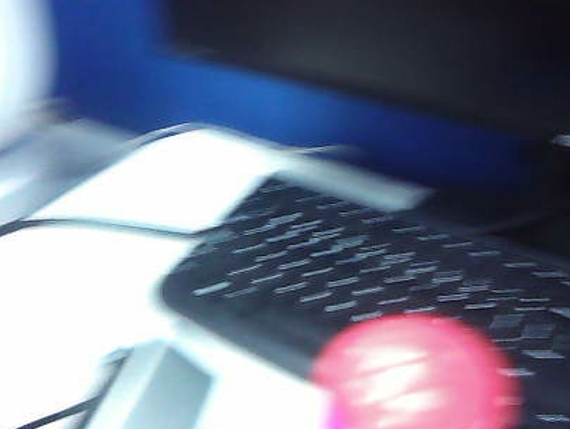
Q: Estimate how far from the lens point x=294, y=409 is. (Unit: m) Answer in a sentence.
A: I'd estimate 0.37 m.
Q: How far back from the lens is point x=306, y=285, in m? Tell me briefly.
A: 0.43 m from the camera.
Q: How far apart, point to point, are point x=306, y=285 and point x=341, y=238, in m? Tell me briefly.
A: Approximately 0.05 m.
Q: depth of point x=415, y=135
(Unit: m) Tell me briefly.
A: Approximately 0.56 m.
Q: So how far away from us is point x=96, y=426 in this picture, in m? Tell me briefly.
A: Close to 0.15 m.
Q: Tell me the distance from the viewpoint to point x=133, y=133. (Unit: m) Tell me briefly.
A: About 0.78 m.
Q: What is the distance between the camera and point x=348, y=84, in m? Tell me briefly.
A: About 0.41 m.
